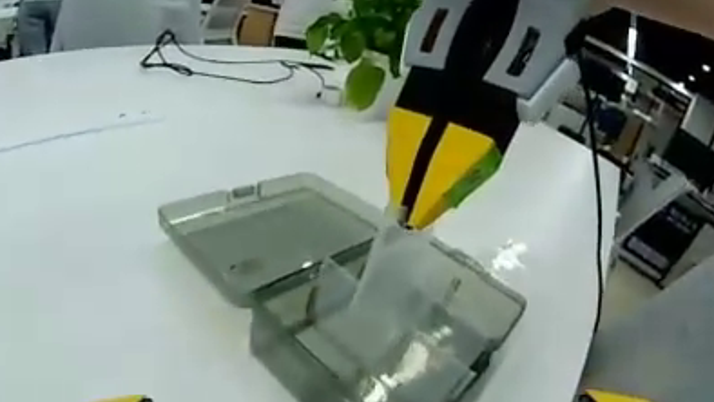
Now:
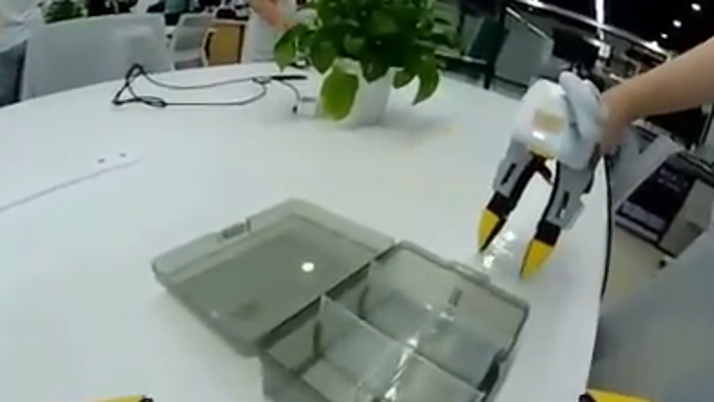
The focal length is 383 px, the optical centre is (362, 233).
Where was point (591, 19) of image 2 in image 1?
[622, 52]
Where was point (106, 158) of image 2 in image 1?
[127, 113]
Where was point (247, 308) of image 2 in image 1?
[246, 264]
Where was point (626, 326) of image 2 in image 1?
[622, 342]
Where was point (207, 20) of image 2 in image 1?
[242, 3]
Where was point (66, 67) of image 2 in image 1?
[98, 27]
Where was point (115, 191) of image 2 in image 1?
[131, 144]
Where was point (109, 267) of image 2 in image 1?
[115, 211]
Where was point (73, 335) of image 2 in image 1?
[68, 269]
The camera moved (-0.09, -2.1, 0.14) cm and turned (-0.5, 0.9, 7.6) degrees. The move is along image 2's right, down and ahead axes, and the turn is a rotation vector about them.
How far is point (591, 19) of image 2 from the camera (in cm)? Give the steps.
Match in image 1: (622, 52)
Lens distortion: too large to triangulate
Depth by eye ≈ 412.8 cm
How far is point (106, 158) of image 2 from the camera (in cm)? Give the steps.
Match in image 1: (127, 113)
Lens distortion: too large to triangulate
Depth by eye ≈ 43.4 cm
